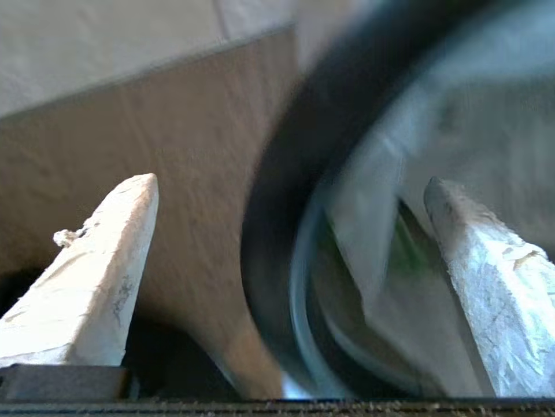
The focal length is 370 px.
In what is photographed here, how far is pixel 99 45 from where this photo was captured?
415 mm

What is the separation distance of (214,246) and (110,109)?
0.757 feet

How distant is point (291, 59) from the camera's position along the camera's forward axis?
409mm

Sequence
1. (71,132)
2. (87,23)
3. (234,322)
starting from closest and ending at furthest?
(87,23) → (71,132) → (234,322)

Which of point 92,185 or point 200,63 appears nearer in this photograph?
point 200,63

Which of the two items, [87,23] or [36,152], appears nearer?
[87,23]

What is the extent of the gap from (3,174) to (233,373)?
50.2 centimetres

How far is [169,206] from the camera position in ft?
1.690

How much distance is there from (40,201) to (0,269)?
7.37 inches

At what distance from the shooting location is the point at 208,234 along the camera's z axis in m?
0.536

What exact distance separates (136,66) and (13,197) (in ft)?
0.947

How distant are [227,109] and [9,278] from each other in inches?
16.79

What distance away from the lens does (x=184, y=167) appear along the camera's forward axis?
0.483 metres

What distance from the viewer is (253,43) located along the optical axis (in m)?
0.402

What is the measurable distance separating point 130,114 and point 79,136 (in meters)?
0.080

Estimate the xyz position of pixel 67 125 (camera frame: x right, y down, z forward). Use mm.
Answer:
(-268, -105, 467)

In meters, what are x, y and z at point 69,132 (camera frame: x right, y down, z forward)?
(-0.269, -0.098, 0.471)

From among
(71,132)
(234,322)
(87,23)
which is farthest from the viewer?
(234,322)

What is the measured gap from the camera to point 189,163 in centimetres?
48.0

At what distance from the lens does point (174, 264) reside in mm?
570

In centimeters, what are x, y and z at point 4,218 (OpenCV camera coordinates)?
(-41.7, 1.5, 55.1)

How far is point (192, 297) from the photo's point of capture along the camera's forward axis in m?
0.605

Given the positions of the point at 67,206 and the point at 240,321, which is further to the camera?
the point at 240,321
